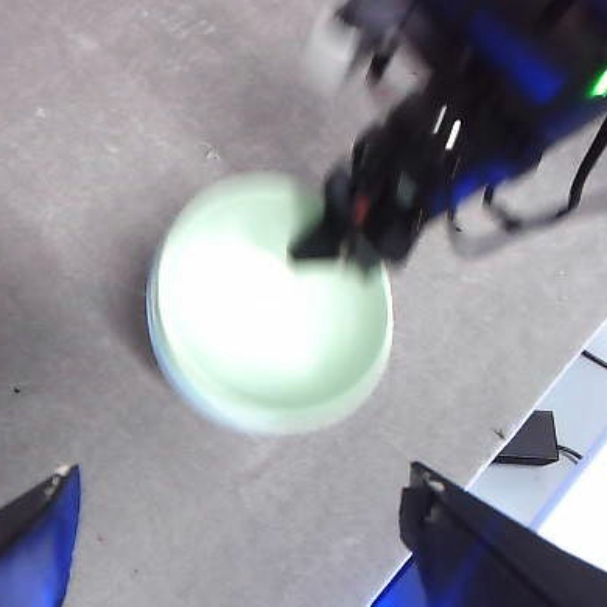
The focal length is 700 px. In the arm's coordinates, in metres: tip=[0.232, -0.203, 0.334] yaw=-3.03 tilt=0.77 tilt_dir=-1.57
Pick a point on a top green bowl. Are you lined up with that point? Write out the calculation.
Top green bowl: pixel (271, 341)
Where the gripper would land if lowered straight down: (189, 603)
Error right in the picture ≈ 0.046 m
Error up in the picture ≈ 0.151 m
Picture right, in the arm's axes = (cos(yaw), sin(yaw)) = (cos(-3.03), sin(-3.03)) = (-0.994, -0.111)
Picture up, in the arm's axes = (-sin(yaw), cos(yaw)) = (0.111, -0.994)
Move = error right · picture right + error up · picture up = 0.046 · (-0.994, -0.111) + 0.151 · (0.111, -0.994) = (-0.029, -0.155) m
Goal = tip + move = (0.232, -0.203) + (-0.029, -0.155) = (0.203, -0.358) m
Distance to move = √((-0.029)² + (-0.155)²) = 0.158 m
Lined up (within 0.02 m)? 0.158 ≥ 0.02, so no
